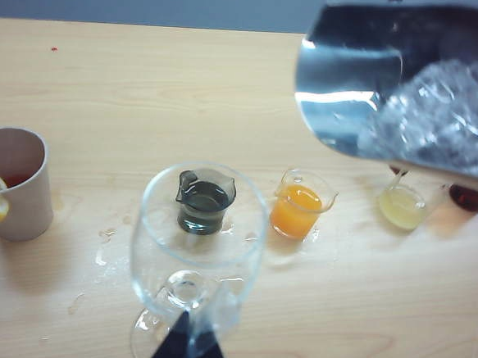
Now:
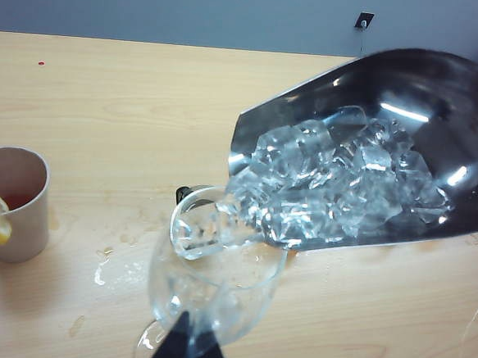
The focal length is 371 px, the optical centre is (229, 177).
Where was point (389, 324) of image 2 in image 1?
[398, 314]
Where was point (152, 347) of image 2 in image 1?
[147, 329]
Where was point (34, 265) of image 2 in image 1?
[37, 245]
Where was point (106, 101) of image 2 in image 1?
[115, 85]
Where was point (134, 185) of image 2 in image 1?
[140, 168]
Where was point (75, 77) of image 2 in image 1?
[86, 61]
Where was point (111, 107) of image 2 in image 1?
[121, 91]
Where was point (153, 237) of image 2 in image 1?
[156, 218]
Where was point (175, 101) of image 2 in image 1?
[184, 84]
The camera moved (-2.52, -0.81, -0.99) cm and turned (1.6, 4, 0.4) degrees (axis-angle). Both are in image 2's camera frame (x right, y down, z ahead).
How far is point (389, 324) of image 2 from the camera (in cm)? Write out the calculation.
Same point in image 1: (398, 314)
Lens distortion: small
Corrected for the turn = (398, 314) rotated by (-1.6, -4, -0.4) degrees = (370, 321)
Shift in x = 370 - 389 = -19 px
Pixels from centre = 370 - 229 = 141 px
Depth = (focal length * move right - pixels from centre * move ahead) / shift = (371 * (-2.52) - 141 * (-0.99)) / (-19) = (-934.92 - (-139.59)) / (-19) = -795.33 / (-19) = 41.9 cm
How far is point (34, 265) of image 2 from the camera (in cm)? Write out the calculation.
Same point in image 1: (37, 245)
Lens distortion: small
Corrected for the turn = (37, 245) rotated by (-1.6, -4, -0.4) degrees = (2, 260)
Shift in x = 2 - 34 = -32 px
Pixels from centre = 2 - 229 = -227 px
Depth = (focal length * move right - pixels from centre * move ahead) / shift = (371 * (-2.52) - (-227) * (-0.99)) / (-32) = (-934.92 - 224.73) / (-32) = -1159.65 / (-32) = 36.2 cm
